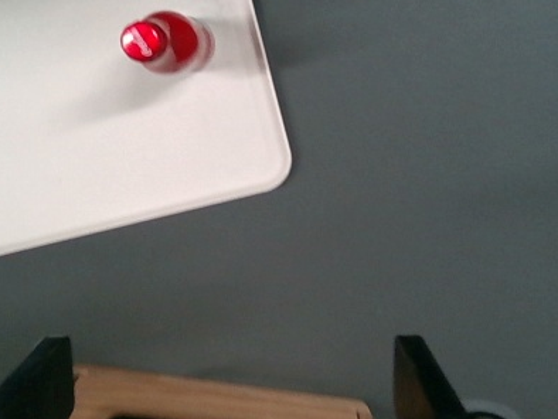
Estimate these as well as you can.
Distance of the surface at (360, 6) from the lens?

51.3 cm

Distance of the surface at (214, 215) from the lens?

57.0 cm

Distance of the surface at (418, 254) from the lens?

58.5 cm

